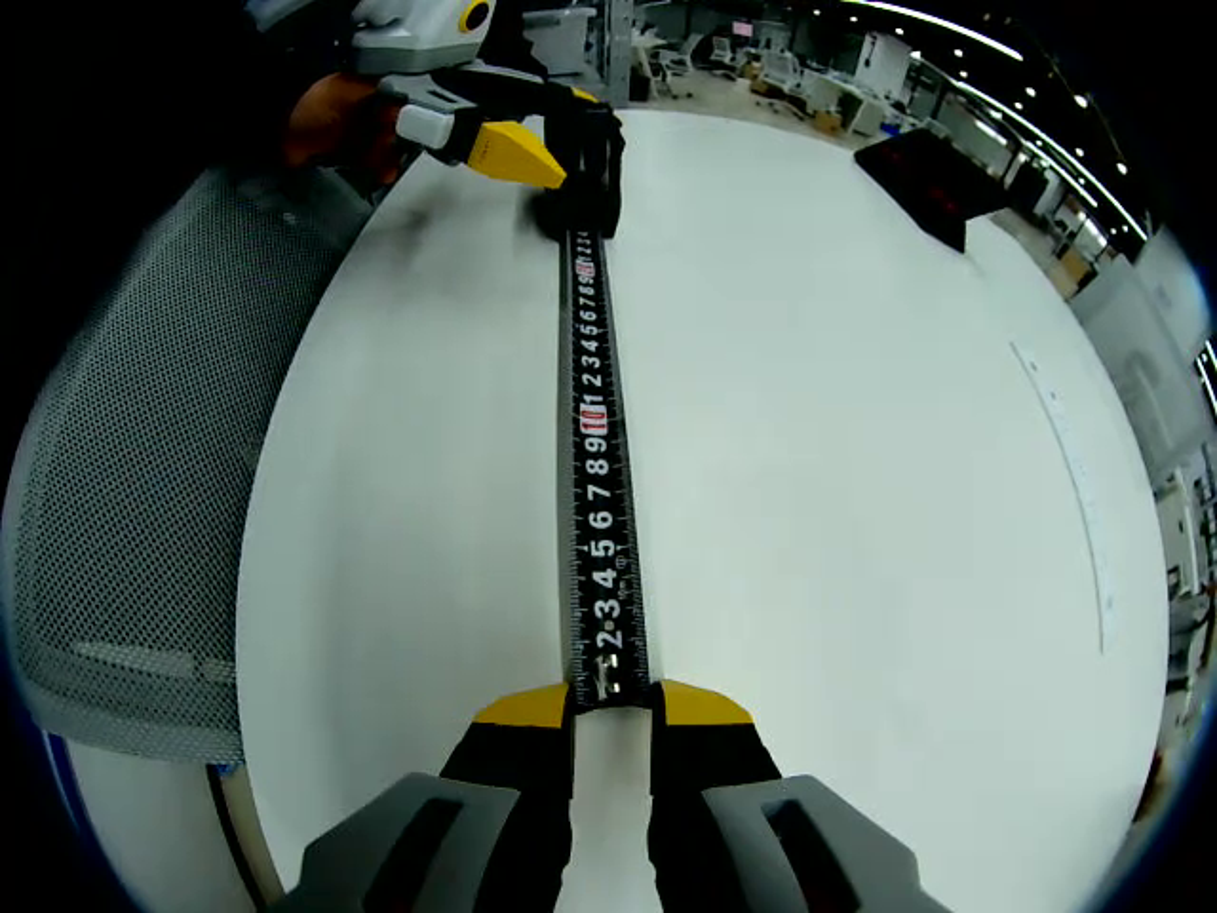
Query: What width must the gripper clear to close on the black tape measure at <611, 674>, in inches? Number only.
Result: 0.9
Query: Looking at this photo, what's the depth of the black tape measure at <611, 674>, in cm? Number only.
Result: 11.0
